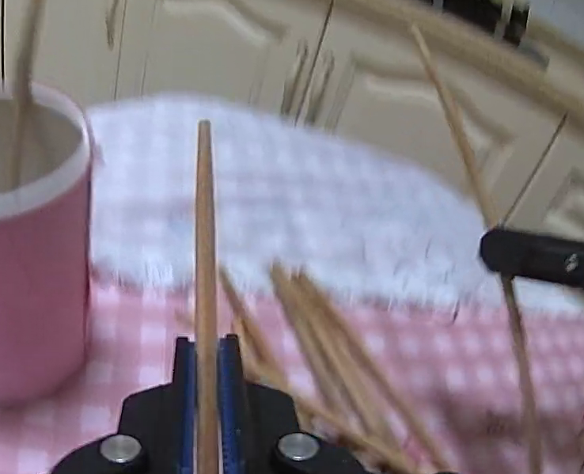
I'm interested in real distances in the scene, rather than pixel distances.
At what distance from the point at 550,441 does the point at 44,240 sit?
0.29 metres

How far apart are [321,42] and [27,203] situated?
0.71 metres

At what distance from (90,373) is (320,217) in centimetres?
18.7

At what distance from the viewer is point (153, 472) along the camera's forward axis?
7.4 centimetres

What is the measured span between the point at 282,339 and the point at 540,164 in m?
0.63

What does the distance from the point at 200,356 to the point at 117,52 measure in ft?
3.15

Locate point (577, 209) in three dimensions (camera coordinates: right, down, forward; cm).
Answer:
(48.1, -4.3, 71.3)

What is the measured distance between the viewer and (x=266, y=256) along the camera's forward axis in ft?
0.95

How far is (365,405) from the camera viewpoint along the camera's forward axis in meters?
0.23

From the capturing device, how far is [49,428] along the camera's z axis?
6.83 inches

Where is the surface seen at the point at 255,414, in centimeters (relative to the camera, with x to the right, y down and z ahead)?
(-0.6, 3.5, 9.3)

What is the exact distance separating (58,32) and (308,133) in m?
0.84

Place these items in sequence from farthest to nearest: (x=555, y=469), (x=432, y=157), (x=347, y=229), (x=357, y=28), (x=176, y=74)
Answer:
(x=176, y=74)
(x=432, y=157)
(x=357, y=28)
(x=347, y=229)
(x=555, y=469)

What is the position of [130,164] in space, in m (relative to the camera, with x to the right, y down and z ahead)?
(-0.108, -0.050, 0.316)

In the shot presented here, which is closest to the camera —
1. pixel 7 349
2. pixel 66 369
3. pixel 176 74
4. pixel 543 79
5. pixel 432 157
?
pixel 7 349

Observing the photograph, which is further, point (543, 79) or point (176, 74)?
point (176, 74)

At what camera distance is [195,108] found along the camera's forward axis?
394mm

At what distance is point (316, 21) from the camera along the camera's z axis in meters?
0.73

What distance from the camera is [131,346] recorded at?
0.22m

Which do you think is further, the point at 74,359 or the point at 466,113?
the point at 466,113

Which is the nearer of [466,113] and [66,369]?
[66,369]

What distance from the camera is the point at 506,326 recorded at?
0.31m

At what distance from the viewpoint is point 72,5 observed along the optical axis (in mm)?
890
